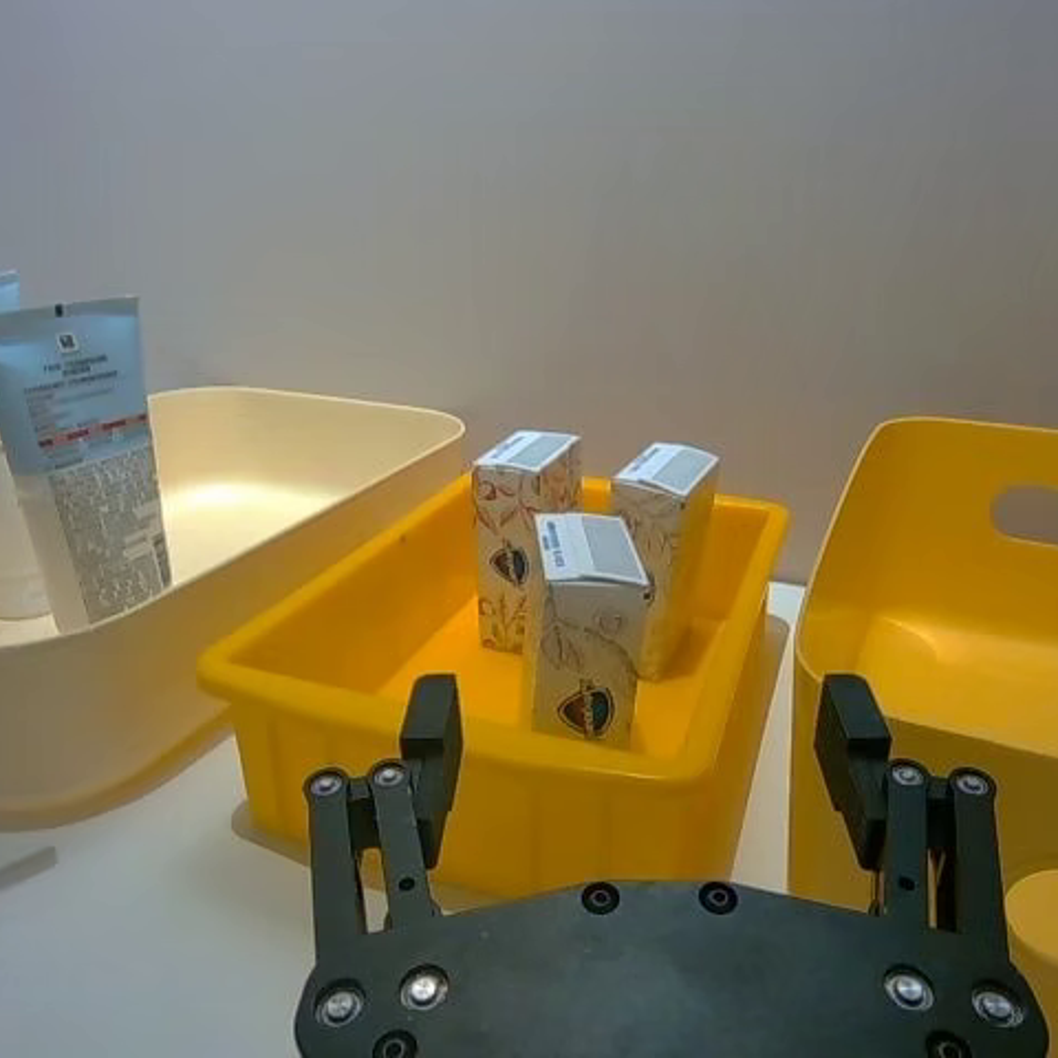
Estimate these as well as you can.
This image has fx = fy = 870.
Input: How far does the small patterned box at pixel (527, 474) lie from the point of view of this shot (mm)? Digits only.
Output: 397
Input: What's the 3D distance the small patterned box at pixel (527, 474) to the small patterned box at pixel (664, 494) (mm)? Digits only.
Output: 64
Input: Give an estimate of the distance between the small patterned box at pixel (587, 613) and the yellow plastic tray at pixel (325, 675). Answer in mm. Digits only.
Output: 135
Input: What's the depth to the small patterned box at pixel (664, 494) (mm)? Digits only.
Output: 378
